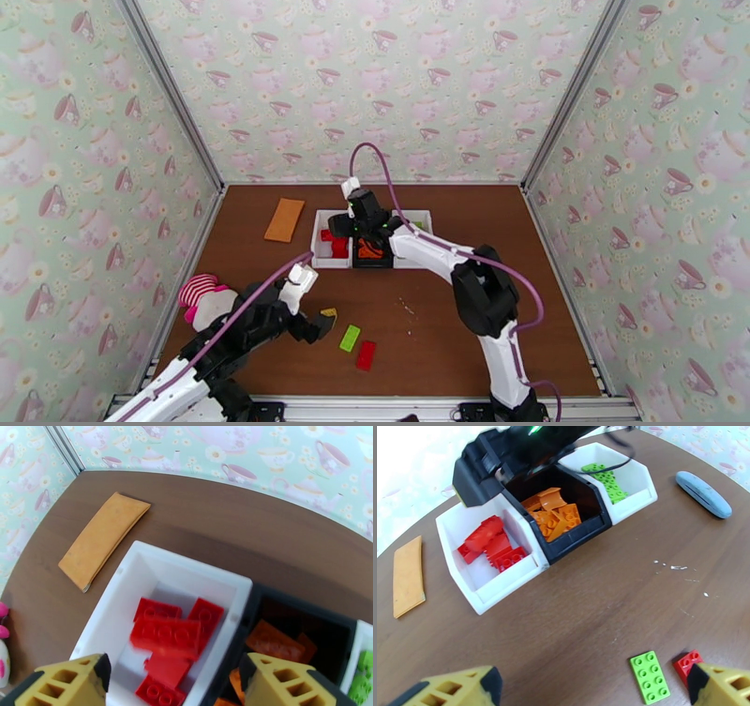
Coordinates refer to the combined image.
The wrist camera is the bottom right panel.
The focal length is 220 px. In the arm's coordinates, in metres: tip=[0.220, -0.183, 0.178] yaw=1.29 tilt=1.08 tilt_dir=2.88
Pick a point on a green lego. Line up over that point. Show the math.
Green lego: at (649, 676)
Spot straight below the gripper: (595, 698)
Error right in the picture ≈ 0.065 m
Error up in the picture ≈ 0.022 m
Picture right, in the arm's axes = (cos(yaw), sin(yaw)) = (cos(1.29), sin(1.29)) = (0.277, 0.961)
Picture up, in the arm's axes = (-sin(yaw), cos(yaw)) = (-0.961, 0.277)
Move = error right × picture right + error up × picture up = 0.065 × (0.277, 0.961) + 0.022 × (-0.961, 0.277) = (-0.003, 0.069) m
Goal = tip + move = (0.220, -0.183) + (-0.003, 0.069) = (0.217, -0.114) m
Length of the move = √((-0.003)² + 0.069²) = 0.069 m
Lined up before the move (within 0.02 m)? 0.069 ≥ 0.02, so no
